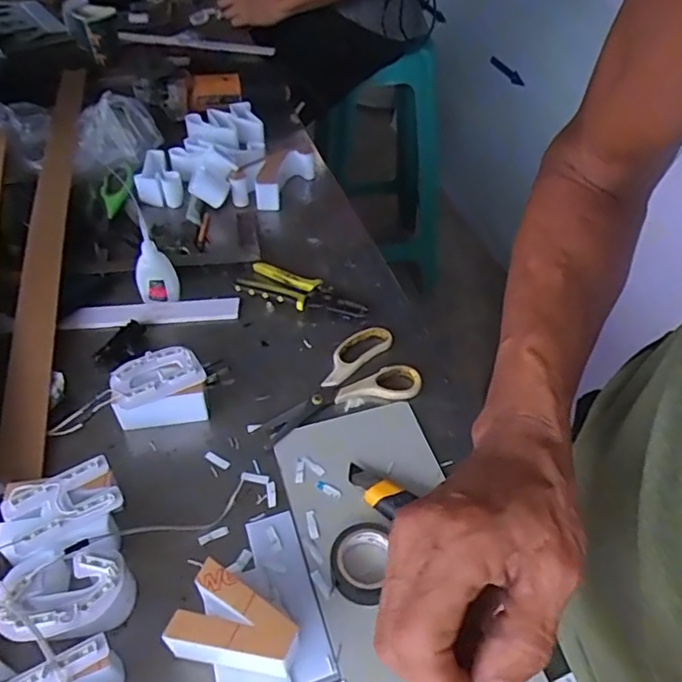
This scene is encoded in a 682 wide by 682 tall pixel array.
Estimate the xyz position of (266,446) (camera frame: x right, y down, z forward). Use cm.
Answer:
(-7.0, 9.9, 55.5)

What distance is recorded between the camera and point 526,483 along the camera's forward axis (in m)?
0.259

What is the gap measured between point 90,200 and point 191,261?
0.668ft

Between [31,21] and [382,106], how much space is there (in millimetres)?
1753

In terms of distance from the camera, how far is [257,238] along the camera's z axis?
0.773m

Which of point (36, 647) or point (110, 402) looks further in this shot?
point (110, 402)

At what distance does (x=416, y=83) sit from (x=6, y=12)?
94.0 centimetres

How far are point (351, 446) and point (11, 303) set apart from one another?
1.430 feet

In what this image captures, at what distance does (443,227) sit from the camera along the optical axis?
5.771 ft

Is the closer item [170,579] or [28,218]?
[170,579]

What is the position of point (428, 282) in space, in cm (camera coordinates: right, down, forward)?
(25.8, -17.3, 173.9)

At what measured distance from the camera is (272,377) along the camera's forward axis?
61.6cm

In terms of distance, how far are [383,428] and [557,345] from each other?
26.6cm

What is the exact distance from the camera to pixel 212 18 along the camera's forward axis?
4.310ft

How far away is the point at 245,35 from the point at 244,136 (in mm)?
471

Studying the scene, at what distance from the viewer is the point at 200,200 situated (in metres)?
0.799

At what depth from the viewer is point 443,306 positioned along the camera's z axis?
5.842 ft

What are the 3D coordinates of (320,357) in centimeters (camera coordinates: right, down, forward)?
(-2.2, 1.8, 63.6)

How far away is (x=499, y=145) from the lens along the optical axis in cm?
174.4

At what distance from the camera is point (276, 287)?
696 millimetres

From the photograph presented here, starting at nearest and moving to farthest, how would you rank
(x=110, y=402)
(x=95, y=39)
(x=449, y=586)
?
(x=449, y=586) → (x=110, y=402) → (x=95, y=39)

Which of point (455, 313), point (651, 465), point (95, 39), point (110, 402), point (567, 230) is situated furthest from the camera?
point (455, 313)
